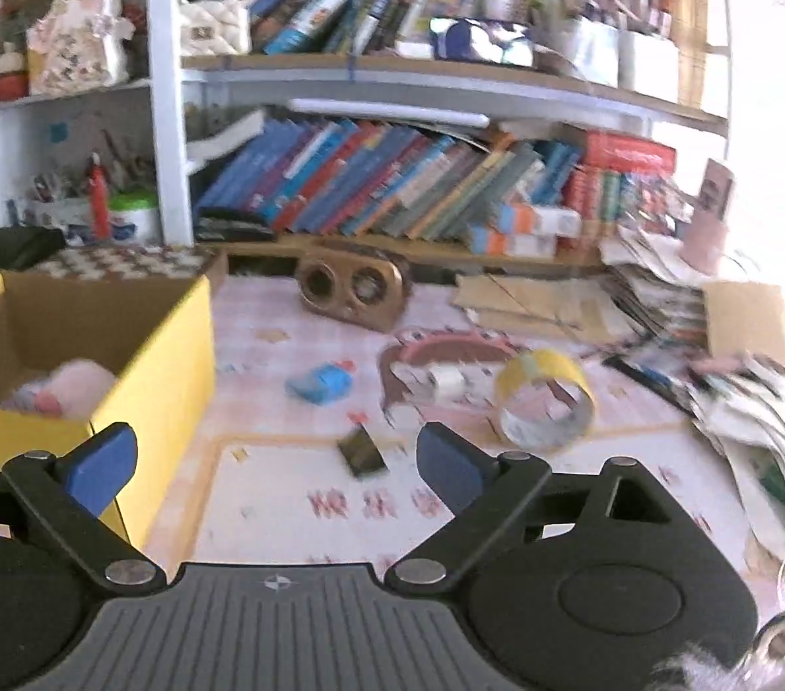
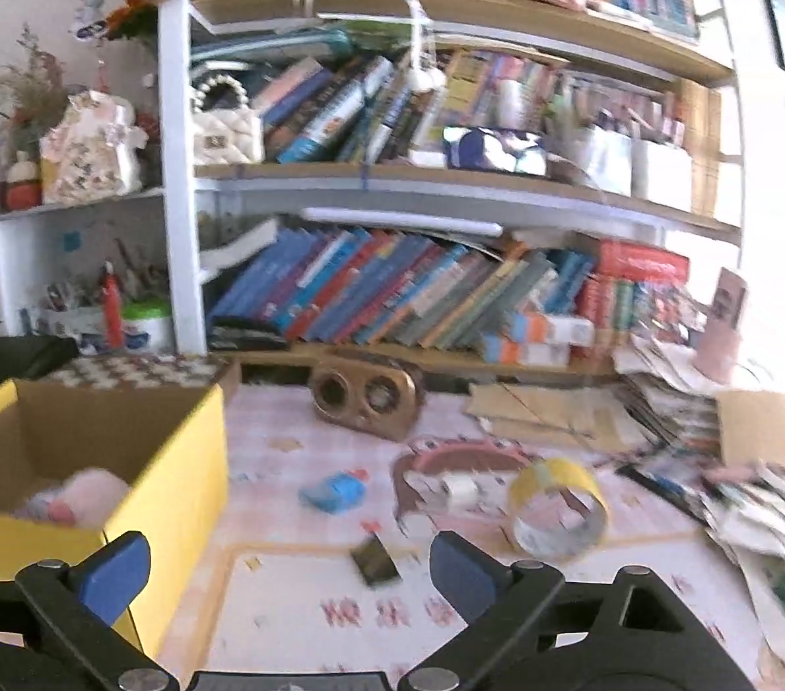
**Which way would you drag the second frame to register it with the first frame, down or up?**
up

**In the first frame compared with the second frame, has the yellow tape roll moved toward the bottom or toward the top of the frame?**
toward the top

